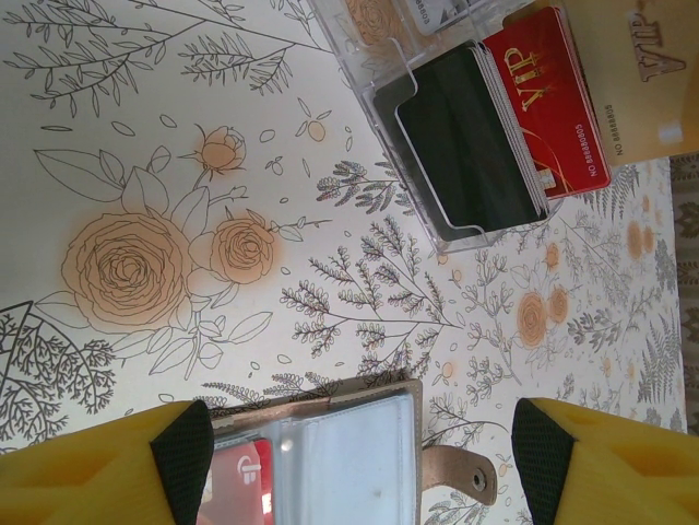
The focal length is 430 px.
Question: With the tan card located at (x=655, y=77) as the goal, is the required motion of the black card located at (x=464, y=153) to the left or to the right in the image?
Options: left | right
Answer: right

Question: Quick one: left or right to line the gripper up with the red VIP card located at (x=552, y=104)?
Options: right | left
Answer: right

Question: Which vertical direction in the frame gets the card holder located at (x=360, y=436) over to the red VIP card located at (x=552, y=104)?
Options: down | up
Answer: up

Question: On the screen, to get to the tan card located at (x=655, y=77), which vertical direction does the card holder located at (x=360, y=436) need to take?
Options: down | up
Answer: up

